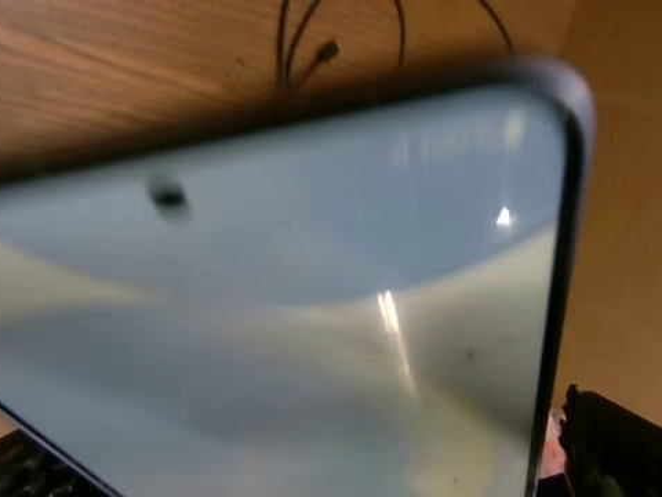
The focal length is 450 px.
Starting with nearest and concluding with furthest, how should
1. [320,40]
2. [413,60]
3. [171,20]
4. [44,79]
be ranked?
[44,79] → [171,20] → [320,40] → [413,60]

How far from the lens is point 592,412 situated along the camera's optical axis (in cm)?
8.7

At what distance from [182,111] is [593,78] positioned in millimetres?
806

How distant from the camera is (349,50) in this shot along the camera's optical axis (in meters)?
0.458

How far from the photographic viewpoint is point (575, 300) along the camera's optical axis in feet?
2.885

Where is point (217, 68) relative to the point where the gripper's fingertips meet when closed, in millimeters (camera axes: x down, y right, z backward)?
(-179, -96, -270)

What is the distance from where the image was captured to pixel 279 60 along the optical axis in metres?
0.403

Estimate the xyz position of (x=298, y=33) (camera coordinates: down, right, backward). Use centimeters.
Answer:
(-19.3, -2.9, -40.5)

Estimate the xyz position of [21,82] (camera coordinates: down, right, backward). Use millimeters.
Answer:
(-101, -187, -280)

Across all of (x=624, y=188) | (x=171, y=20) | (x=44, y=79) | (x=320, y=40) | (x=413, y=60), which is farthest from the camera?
(x=624, y=188)

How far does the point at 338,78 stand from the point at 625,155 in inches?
25.25

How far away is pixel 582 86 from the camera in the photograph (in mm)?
840

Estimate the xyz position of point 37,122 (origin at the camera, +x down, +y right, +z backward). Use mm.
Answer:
(-80, -186, -293)

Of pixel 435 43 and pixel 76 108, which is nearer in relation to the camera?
pixel 76 108

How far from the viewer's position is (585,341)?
0.875 metres

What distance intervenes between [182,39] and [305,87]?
131mm

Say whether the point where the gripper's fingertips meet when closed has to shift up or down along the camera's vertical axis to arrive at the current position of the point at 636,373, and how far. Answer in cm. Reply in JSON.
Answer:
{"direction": "down", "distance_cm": 20.7}

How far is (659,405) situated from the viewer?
80.1 cm

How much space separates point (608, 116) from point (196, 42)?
0.792 metres

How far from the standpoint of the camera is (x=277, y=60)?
1.317 feet

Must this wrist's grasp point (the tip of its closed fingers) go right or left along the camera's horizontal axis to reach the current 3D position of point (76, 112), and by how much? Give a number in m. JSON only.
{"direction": "left", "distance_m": 0.174}

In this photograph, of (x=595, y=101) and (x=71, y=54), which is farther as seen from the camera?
(x=595, y=101)

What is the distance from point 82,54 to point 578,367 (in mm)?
967

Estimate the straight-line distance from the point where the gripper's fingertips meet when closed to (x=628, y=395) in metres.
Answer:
0.972

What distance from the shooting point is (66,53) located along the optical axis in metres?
0.290

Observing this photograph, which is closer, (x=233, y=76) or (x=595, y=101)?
(x=233, y=76)

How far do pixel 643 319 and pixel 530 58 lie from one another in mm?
528
